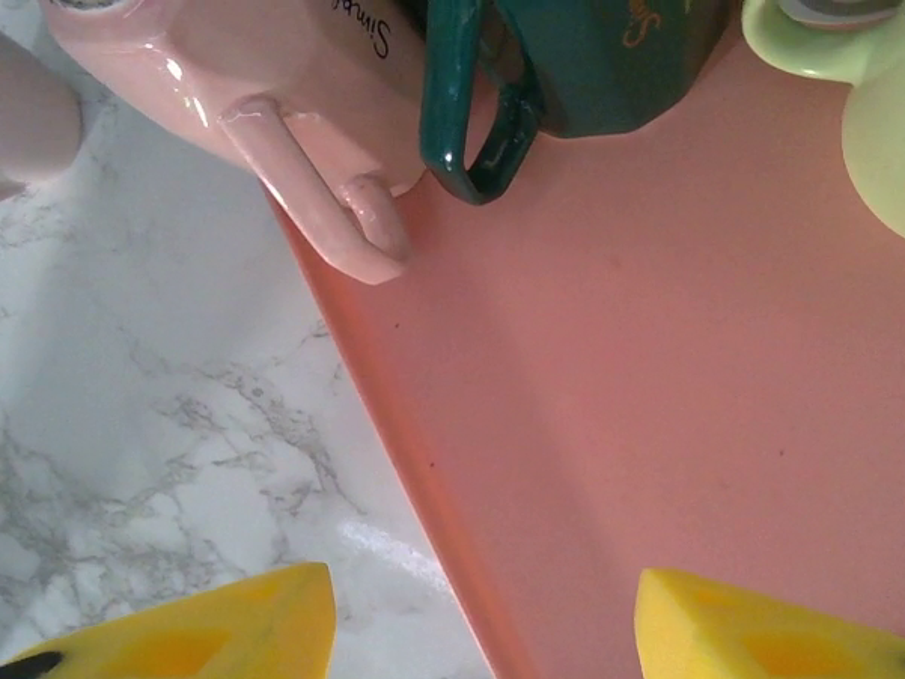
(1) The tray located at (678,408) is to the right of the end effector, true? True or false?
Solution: True
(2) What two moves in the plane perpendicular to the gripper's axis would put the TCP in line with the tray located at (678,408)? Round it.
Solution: Right: 3 inches, down: 1 inch
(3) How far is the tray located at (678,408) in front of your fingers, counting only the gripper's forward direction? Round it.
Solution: ~4 inches
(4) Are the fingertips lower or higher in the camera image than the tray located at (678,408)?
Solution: Lower
